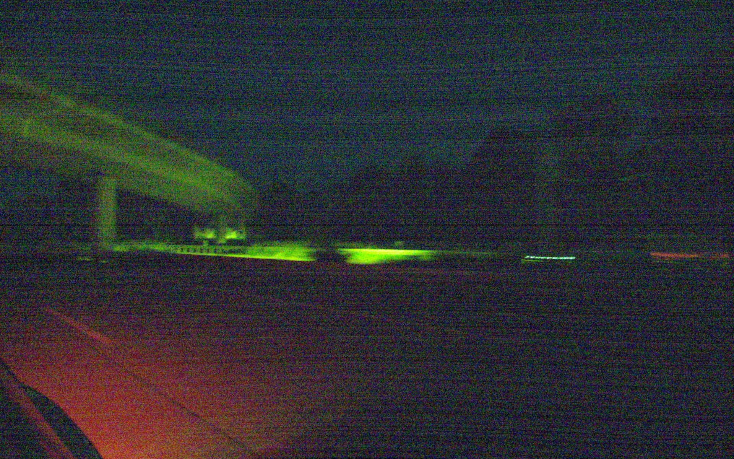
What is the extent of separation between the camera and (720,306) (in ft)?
15.2

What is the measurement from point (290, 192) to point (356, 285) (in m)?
64.6

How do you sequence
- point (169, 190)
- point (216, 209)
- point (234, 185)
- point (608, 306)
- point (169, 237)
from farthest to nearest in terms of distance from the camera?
point (169, 237)
point (216, 209)
point (234, 185)
point (169, 190)
point (608, 306)

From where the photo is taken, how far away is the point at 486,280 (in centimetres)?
663

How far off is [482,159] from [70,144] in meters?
55.7

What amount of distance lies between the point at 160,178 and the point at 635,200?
45.0 meters

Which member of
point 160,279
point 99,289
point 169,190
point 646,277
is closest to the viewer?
point 646,277

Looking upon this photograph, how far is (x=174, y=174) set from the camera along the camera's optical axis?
26.9 m

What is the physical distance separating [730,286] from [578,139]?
46.6 metres

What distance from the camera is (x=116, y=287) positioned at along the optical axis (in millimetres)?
10907

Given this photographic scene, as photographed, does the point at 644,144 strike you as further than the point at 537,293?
Yes

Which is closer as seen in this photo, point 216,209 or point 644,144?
point 216,209

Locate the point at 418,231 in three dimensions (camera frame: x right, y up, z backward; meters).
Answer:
(10.66, -0.64, -71.49)

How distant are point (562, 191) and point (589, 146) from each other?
7751 mm

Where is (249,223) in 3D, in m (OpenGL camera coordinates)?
(-21.09, 0.86, -71.53)

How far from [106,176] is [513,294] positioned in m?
24.8

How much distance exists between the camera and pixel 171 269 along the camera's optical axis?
13742 millimetres

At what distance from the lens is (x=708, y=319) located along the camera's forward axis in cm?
478

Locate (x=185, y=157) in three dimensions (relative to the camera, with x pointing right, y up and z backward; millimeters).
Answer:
(-11171, 4379, -24271)

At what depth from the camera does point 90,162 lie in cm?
2085

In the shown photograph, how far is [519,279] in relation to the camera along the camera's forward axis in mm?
6142

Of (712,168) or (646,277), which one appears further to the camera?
(712,168)

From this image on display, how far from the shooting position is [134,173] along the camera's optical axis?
2422cm
